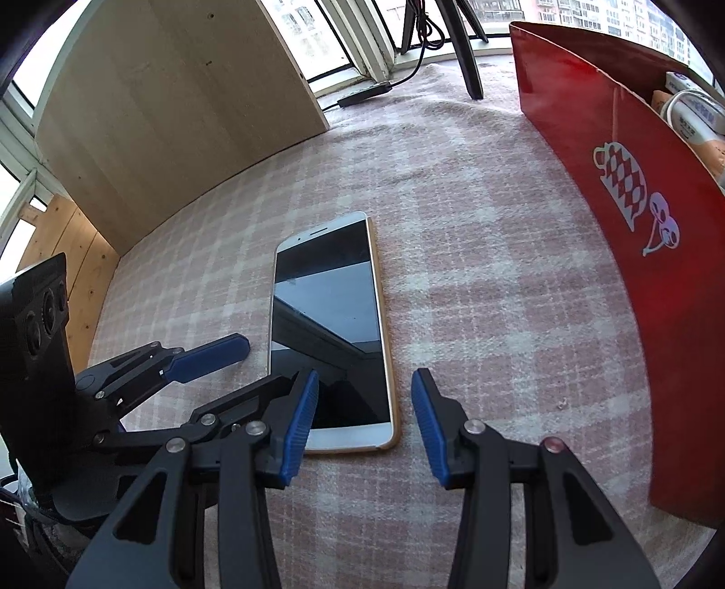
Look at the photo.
For the log: distance between point (208,179) and point (151,222) in centimeters? Tell me briefly. Answer: Just about 17.7cm.
Ranking point (356,327) and point (262,231) by distance from the camera, which comes out farther? Answer in a sentence. Answer: I think point (262,231).
Does point (457,407) or point (540,304) sit farther from the camera? Tell me briefly. Answer: Farther: point (540,304)
Work out how far point (208,179) is from the camera's viewpoint. Give it in centimeters. Tell me briefly. Answer: Looks like 31.7cm.
Could you estimate how far point (473,261) is from the camera in centimeters? Tell me briefly. Answer: About 14.2cm.
depth of point (151,222)
Give it in centimeters. Tell me briefly. Answer: Roughly 37.7cm.
How far is point (262,231) located from point (473,261) in centimeters? Tell me briefly. Answer: Looks like 17.6cm.
